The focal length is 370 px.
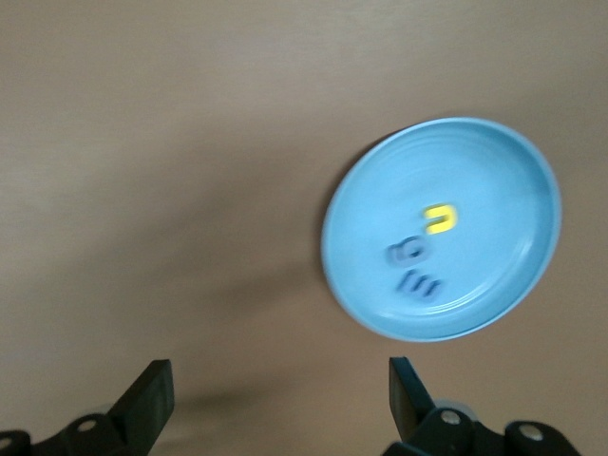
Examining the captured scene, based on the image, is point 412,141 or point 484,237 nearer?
point 412,141

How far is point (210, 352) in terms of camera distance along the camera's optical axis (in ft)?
1.17

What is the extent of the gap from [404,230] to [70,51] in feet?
0.96

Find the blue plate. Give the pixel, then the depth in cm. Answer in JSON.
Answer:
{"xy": [355, 275], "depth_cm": 32.7}

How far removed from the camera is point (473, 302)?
34.3 centimetres

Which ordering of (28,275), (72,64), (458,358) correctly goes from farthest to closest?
(458,358) → (28,275) → (72,64)

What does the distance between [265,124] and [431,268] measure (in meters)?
0.19

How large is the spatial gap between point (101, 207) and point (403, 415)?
28.0 cm

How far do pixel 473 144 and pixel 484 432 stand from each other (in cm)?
24.5

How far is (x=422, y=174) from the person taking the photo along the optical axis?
12.00 inches

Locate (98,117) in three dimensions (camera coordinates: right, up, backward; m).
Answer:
(-0.158, 0.086, -0.278)

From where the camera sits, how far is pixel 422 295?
1.111ft

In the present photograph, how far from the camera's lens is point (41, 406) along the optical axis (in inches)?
14.38

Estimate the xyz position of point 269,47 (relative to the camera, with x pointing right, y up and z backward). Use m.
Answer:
(-0.027, 0.134, -0.269)

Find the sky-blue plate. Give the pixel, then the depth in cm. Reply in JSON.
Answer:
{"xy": [417, 256], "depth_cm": 32.8}

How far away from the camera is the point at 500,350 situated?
1.238 ft

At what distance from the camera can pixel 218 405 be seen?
1.244 feet

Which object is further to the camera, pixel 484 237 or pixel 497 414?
pixel 497 414

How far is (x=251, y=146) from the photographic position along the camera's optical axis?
293 millimetres
